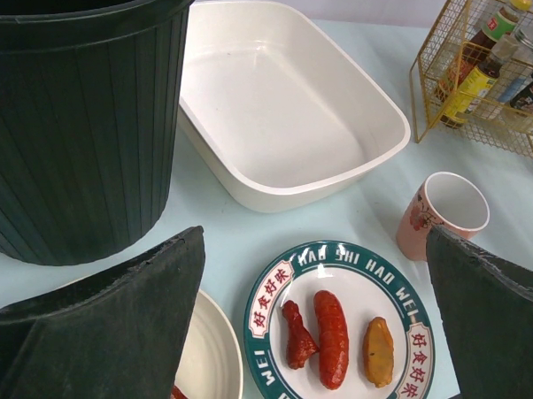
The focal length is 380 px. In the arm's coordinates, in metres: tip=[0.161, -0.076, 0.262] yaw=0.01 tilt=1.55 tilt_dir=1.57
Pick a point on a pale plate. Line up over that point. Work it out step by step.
Pale plate: pixel (207, 364)
Where the gripper would land: (244, 375)
Gap right in the image ≈ -0.032 m
Gap up in the image ≈ 0.011 m
Image right, in the arm's axes = (cos(yaw), sin(yaw)) = (cos(0.01), sin(0.01)) = (1.000, 0.010)
Image up, in the arm's axes = (-sin(yaw), cos(yaw)) = (-0.010, 1.000)
Move = gap right · image right + gap up · image up = -0.032 · (1.000, 0.010) + 0.011 · (-0.010, 1.000) = (-0.032, 0.011) m
New position = tip + move = (0.161, -0.076) + (-0.032, 0.011) = (0.129, -0.065) m
Length of the move = √((-0.032)² + 0.011²) = 0.034 m
Already lined up (within 0.02 m)? 0.034 ≥ 0.02, so no
